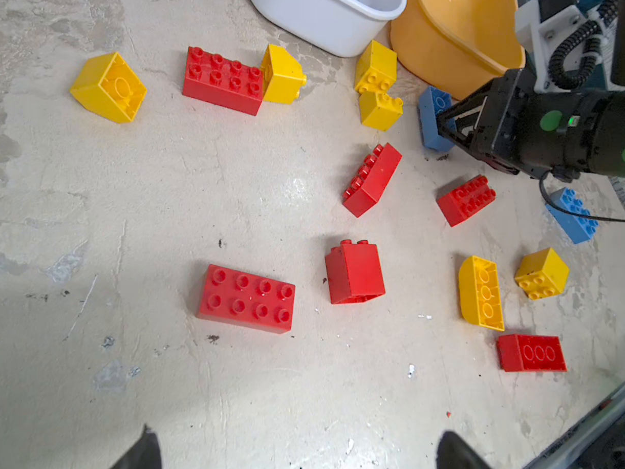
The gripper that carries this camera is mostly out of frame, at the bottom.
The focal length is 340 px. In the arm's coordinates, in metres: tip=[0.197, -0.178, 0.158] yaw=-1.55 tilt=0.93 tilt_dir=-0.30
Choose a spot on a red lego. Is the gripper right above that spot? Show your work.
Red lego: at (223, 82)
Going straight down, the gripper lands at: (204, 423)
Gap right in the image ≈ -0.012 m (as if seen from straight overhead; perspective puts the point's pixel right of the landing spot)
Gap up in the image ≈ 0.238 m
Image right, in the arm's axes = (cos(yaw), sin(yaw)) = (cos(-1.55), sin(-1.55)) = (0.021, -1.000)
Image up, in the arm's axes = (-sin(yaw), cos(yaw)) = (1.000, 0.021)
Move = gap right * image right + gap up * image up = -0.012 * (0.021, -1.000) + 0.238 * (1.000, 0.021) = (0.238, 0.017) m
Target = tip + move = (0.197, -0.178) + (0.238, 0.017) = (0.435, -0.161) m
Length of the move = sqrt(0.238^2 + 0.017^2) = 0.239 m
Lined up (within 0.02 m)? 0.239 >= 0.02, so no
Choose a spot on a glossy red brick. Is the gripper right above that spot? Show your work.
Glossy red brick: at (364, 193)
Going straight down, the gripper lands at: (204, 423)
Gap right in the image ≈ 0.110 m
Gap up in the image ≈ 0.165 m
Image right, in the arm's axes = (cos(yaw), sin(yaw)) = (cos(-1.55), sin(-1.55)) = (0.021, -1.000)
Image up, in the arm's axes = (-sin(yaw), cos(yaw)) = (1.000, 0.021)
Move = gap right * image right + gap up * image up = 0.110 * (0.021, -1.000) + 0.165 * (1.000, 0.021) = (0.167, -0.107) m
Target = tip + move = (0.197, -0.178) + (0.167, -0.107) = (0.364, -0.285) m
Length of the move = sqrt(0.167^2 + (-0.107)^2) = 0.198 m
Lined up (within 0.02 m)? 0.198 >= 0.02, so no
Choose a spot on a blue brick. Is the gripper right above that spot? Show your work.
Blue brick: at (435, 99)
Going straight down, the gripper lands at: (204, 423)
Gap right in the image ≈ 0.219 m
Gap up in the image ≈ 0.306 m
Image right, in the arm's axes = (cos(yaw), sin(yaw)) = (cos(-1.55), sin(-1.55)) = (0.021, -1.000)
Image up, in the arm's axes = (-sin(yaw), cos(yaw)) = (1.000, 0.021)
Move = gap right * image right + gap up * image up = 0.219 * (0.021, -1.000) + 0.306 * (1.000, 0.021) = (0.311, -0.213) m
Target = tip + move = (0.197, -0.178) + (0.311, -0.213) = (0.508, -0.391) m
Length of the move = sqrt(0.311^2 + (-0.213)^2) = 0.377 m
Lined up (within 0.02 m)? 0.377 >= 0.02, so no
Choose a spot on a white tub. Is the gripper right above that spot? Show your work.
White tub: at (336, 20)
Going straight down, the gripper lands at: (204, 423)
Gap right in the image ≈ 0.082 m
Gap up in the image ≈ 0.324 m
Image right, in the arm's axes = (cos(yaw), sin(yaw)) = (cos(-1.55), sin(-1.55)) = (0.021, -1.000)
Image up, in the arm's axes = (-sin(yaw), cos(yaw)) = (1.000, 0.021)
Move = gap right * image right + gap up * image up = 0.082 * (0.021, -1.000) + 0.324 * (1.000, 0.021) = (0.326, -0.075) m
Target = tip + move = (0.197, -0.178) + (0.326, -0.075) = (0.523, -0.253) m
Length of the move = sqrt(0.326^2 + (-0.075)^2) = 0.335 m
Lined up (within 0.02 m)? 0.335 >= 0.02, so no
